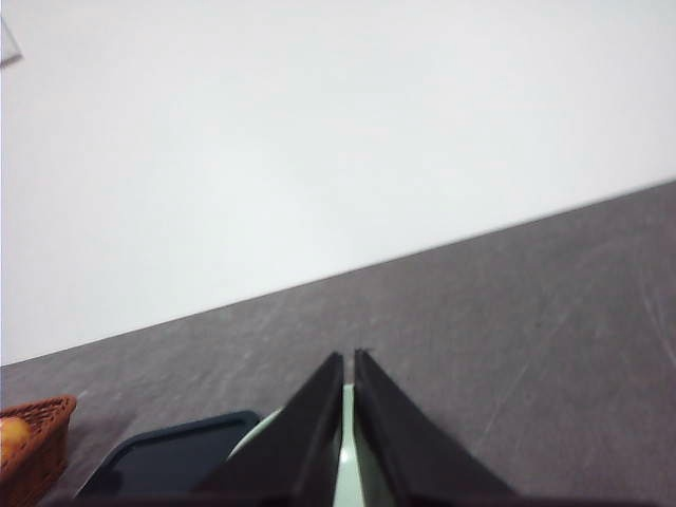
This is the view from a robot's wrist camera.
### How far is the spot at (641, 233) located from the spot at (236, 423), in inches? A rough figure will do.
Around 19 inches, point to point.

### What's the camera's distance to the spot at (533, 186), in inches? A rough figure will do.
Looks like 27 inches.

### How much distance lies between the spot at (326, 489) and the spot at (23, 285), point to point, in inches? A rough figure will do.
Around 37 inches, point to point.

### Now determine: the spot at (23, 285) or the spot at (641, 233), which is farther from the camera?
The spot at (23, 285), by depth.

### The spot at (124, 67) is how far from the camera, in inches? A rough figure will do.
Roughly 27 inches.

